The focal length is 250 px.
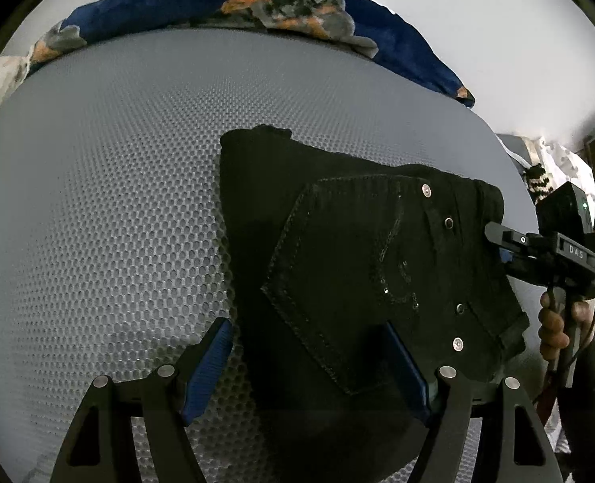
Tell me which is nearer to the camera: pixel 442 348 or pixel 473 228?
pixel 442 348

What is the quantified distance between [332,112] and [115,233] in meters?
0.235

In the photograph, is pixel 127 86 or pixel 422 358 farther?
pixel 127 86

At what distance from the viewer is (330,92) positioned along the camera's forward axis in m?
0.264

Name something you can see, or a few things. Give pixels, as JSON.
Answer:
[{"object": "grey mesh mattress", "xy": [105, 209]}, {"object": "blue floral blanket", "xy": [264, 10]}]

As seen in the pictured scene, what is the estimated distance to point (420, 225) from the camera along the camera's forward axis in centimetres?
14.6

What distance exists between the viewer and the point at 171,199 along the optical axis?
0.150 meters

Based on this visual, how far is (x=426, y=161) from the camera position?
0.882 ft

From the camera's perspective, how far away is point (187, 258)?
139 mm

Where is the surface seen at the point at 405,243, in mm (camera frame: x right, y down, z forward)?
(64, 1, 138)

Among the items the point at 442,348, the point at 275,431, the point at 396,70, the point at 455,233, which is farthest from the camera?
the point at 396,70

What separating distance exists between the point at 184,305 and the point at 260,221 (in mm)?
65

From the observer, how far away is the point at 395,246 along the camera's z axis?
0.135m

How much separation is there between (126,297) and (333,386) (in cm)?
12.4

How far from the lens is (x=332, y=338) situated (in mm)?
109

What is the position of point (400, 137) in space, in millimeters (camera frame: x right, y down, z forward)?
(126, -132, 270)

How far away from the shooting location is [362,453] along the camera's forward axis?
0.090 meters
